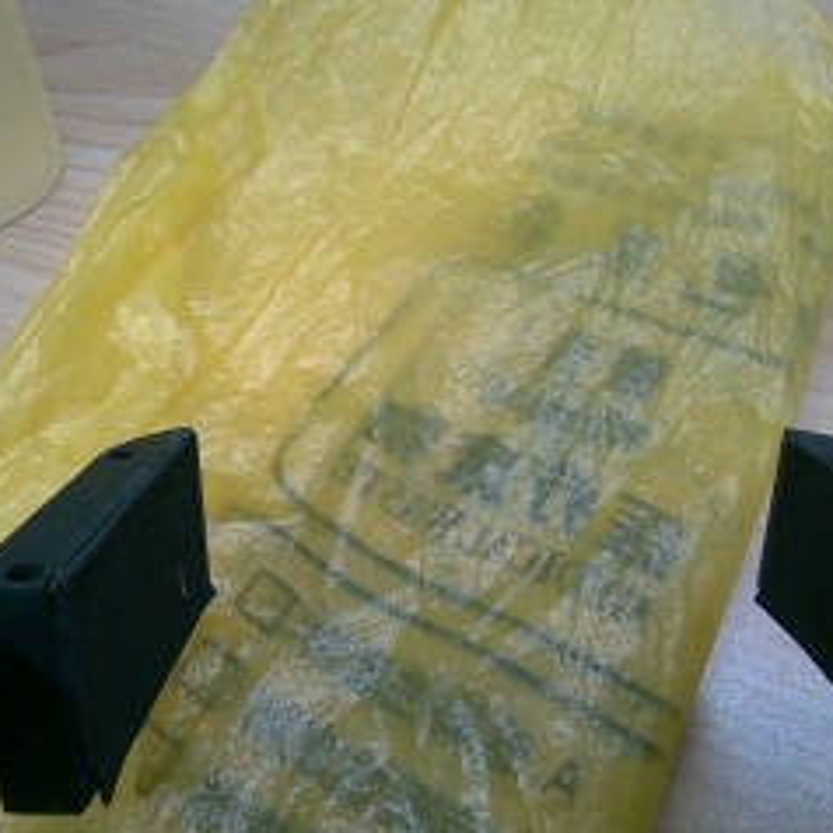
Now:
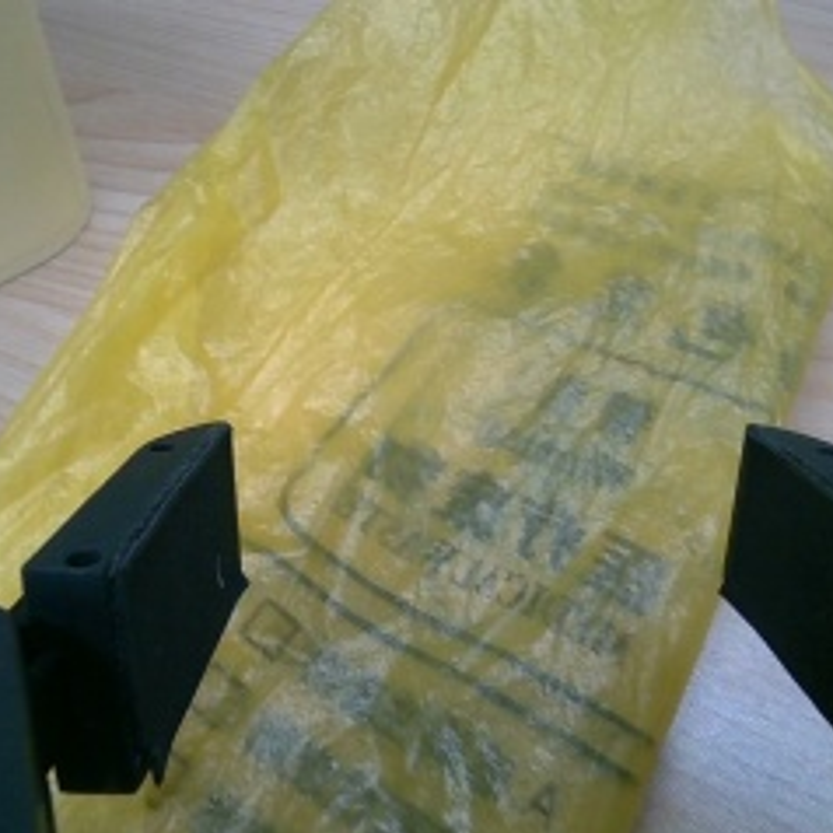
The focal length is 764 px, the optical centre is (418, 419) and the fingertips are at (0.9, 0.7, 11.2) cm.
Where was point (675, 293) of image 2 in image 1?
[686, 243]
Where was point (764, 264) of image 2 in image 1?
[779, 213]
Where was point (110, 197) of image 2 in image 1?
[84, 153]
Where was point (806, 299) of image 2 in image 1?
[822, 250]
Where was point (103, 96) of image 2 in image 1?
[75, 48]
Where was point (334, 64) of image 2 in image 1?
[321, 6]
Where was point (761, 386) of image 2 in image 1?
[779, 340]
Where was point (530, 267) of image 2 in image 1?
[532, 219]
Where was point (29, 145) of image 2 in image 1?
out of view
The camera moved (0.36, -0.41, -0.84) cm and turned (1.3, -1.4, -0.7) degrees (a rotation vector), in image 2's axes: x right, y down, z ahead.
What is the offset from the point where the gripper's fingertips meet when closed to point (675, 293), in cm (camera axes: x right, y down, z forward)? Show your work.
In image 1: (686, 243)
Lens distortion: small
With the camera's turn undone = (686, 243) rotated by (-1.3, 1.4, 0.7) degrees = (708, 263)
Shift in x = 708 - 675 = 33 px
Pixels from centre = 708 - 418 = 290 px
Depth = (focal length · move right - pixels from centre · move ahead) / shift = (764 · 0.36 - 290 · (-0.84)) / 33 = (275.04 - (-243.6)) / 33 = 518.64 / 33 = 15.7 cm
Right of the camera = (x - centre x) · depth / focal length = (675 - 418) · 15.7 / 764 = 5.3 cm
Down from the camera = (y - centre y) · depth / focal length = (293 - 419) · 15.7 / 764 = -2.6 cm
Offset = (right, down, depth) - fingertips = (5.3, -2.6, 15.7) - (0.9, 0.7, 11.2) = (4.4, -3.3, 4.5) cm
Between the fingers? no
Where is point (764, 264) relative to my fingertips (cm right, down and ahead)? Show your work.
In image 1: (779, 213)
Lens distortion: small
With the camera's turn undone = (779, 213) rotated by (-1.3, 1.4, 0.7) degrees = (802, 234)
Shift in x = 802 - 764 = 38 px
Pixels from centre = 802 - 418 = 384 px
Depth = (focal length · move right - pixels from centre · move ahead) / shift = (764 · 0.36 - 384 · (-0.84)) / 38 = (275.04 - (-322.56)) / 38 = 597.6 / 38 = 15.7 cm
Right of the camera = (x - centre x) · depth / focal length = (764 - 418) · 15.7 / 764 = 7.1 cm
Down from the camera = (y - centre y) · depth / focal length = (264 - 419) · 15.7 / 764 = -3.2 cm
Offset = (right, down, depth) - fingertips = (7.1, -3.2, 15.7) - (0.9, 0.7, 11.2) = (6.2, -3.9, 4.5) cm
Between the fingers? no
